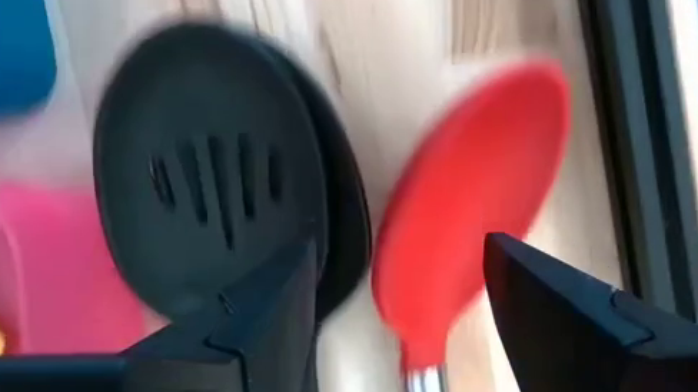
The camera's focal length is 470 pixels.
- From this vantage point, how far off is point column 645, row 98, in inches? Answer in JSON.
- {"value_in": 6.0}
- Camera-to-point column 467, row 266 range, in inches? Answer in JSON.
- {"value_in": 6.0}
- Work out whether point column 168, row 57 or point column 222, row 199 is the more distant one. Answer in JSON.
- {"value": "point column 222, row 199"}
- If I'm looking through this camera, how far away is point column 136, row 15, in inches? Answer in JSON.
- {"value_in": 6.7}
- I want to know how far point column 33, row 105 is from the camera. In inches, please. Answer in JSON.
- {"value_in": 6.7}
